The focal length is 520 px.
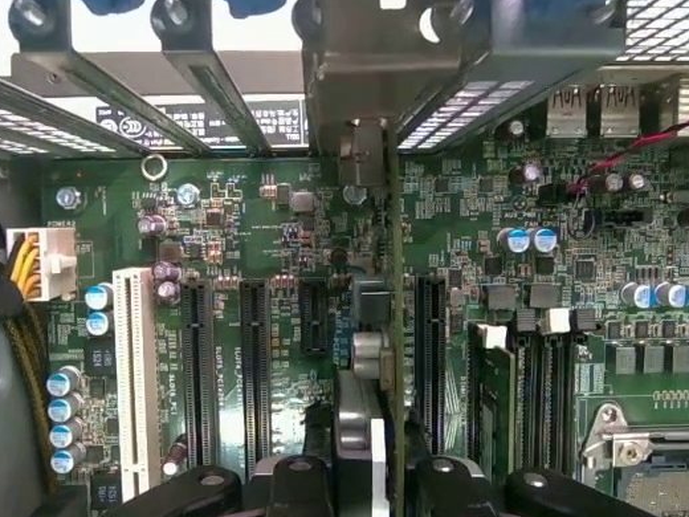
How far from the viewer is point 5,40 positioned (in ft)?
0.245

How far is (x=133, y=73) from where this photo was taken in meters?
0.089

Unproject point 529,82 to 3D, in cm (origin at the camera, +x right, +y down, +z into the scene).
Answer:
(3.2, -3.1, 9.2)

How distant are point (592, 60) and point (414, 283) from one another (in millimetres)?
114

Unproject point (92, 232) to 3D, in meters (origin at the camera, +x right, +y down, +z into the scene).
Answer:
(-0.088, -0.009, 0.179)

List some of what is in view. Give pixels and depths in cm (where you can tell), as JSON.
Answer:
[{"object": "green motherboard", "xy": [264, 220], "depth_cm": 18.3}, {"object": "gpu", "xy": [392, 330]}]

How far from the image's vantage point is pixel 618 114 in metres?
0.172

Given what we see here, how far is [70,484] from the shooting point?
0.182 metres

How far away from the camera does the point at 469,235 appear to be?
0.188 m

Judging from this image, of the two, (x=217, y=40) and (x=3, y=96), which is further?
(x=3, y=96)

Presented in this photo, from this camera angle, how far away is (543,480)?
3.94 inches

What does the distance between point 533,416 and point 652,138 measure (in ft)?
0.332

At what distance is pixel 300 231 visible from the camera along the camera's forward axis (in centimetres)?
18.4

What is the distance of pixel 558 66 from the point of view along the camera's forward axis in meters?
0.082

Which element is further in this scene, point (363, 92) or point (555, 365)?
point (555, 365)

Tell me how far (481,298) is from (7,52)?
0.157 metres

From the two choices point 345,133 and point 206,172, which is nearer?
point 345,133

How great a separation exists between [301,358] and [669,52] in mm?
145
